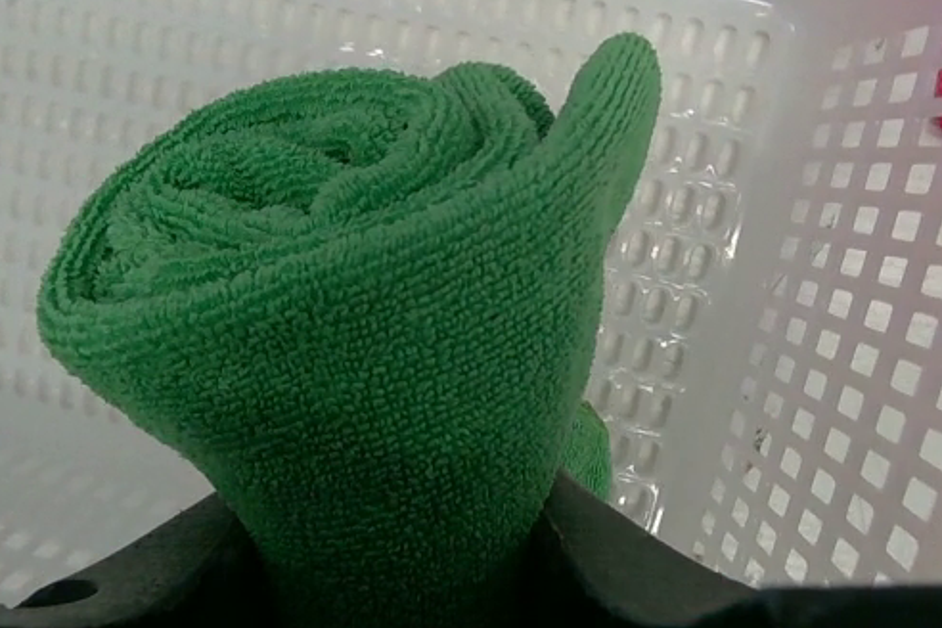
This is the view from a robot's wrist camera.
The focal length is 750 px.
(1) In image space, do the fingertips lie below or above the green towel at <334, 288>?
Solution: Below
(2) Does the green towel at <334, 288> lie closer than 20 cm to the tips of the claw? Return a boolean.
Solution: True
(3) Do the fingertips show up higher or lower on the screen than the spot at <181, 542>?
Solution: Higher
